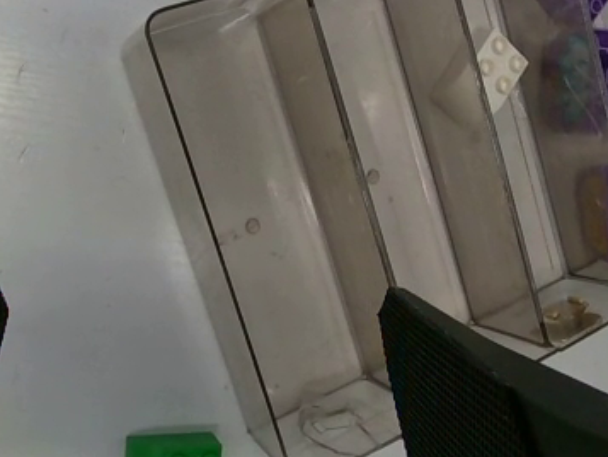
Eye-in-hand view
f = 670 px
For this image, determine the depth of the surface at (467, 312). about 42.9 centimetres
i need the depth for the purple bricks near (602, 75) about 38.7 centimetres
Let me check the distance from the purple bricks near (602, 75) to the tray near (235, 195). about 21.2 centimetres
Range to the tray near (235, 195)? about 35.7 centimetres
